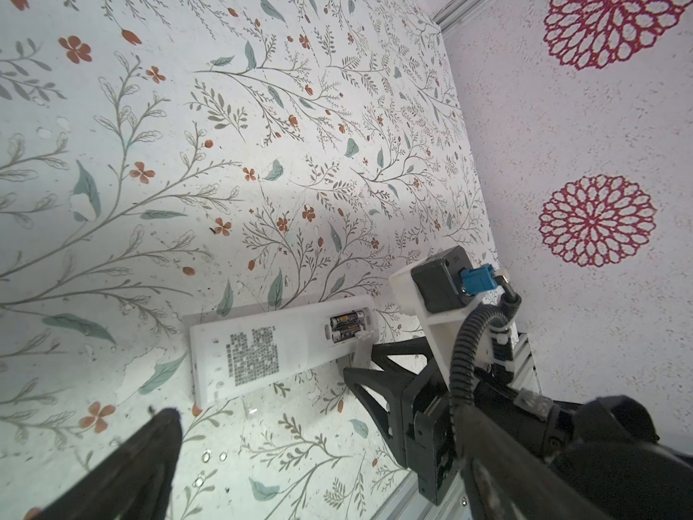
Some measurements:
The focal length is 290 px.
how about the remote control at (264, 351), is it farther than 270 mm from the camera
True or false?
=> false
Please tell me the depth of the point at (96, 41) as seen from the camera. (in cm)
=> 18
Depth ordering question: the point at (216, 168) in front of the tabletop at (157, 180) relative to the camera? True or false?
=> false
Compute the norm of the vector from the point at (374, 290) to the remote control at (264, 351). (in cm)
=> 17
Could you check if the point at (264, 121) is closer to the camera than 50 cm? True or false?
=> true
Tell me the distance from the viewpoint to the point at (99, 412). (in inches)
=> 6
